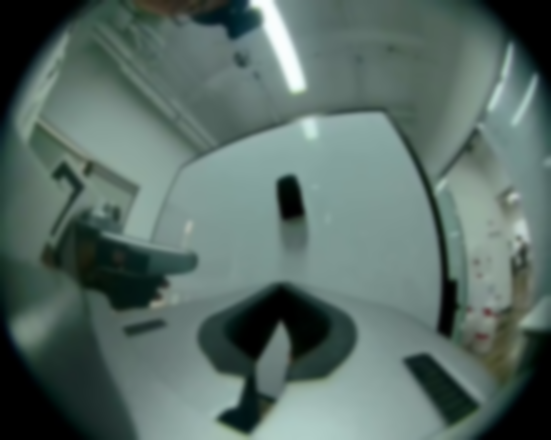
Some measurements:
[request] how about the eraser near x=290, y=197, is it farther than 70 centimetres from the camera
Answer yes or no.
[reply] No
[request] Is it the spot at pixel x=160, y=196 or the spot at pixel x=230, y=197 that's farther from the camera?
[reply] spot at pixel x=160, y=196
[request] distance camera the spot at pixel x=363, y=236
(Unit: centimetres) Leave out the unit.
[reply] 22.9
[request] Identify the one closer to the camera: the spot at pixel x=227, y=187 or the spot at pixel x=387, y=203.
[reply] spot at pixel x=387, y=203
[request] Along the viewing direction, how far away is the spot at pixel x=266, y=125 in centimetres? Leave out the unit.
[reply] 210.1
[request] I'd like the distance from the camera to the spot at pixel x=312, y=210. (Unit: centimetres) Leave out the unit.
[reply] 28.9
